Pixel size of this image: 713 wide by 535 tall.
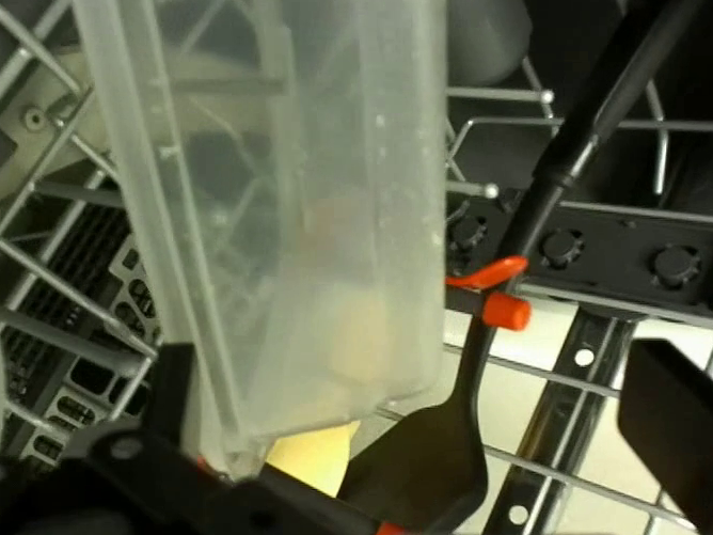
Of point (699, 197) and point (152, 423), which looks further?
point (699, 197)

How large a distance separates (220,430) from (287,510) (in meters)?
0.091

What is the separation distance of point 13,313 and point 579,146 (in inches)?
8.71

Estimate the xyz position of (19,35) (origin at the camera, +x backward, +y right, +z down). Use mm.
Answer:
(-201, -89, -61)

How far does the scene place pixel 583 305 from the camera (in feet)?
1.286

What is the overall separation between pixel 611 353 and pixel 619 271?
4.2 centimetres

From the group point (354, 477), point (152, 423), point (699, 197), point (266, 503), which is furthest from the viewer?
point (699, 197)

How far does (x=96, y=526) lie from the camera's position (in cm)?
10.6

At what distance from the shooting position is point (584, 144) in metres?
0.322

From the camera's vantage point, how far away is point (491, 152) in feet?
1.316

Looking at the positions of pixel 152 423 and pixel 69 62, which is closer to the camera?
pixel 152 423

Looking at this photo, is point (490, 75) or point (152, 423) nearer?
point (152, 423)

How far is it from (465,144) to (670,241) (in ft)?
0.348

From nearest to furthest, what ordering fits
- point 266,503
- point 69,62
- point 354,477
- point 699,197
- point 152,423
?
point 266,503 → point 152,423 → point 69,62 → point 354,477 → point 699,197

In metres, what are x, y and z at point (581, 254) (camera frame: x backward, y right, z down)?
(-0.384, 0.105, -0.006)

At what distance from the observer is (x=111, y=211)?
0.251m

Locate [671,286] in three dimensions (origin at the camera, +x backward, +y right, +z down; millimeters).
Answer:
(-365, 138, 9)

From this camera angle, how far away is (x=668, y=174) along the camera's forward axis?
1.241 feet

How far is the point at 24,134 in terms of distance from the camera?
8.66 inches

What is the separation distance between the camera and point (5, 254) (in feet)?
0.750

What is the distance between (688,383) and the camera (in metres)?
0.145

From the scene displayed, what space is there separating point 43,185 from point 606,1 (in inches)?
9.12
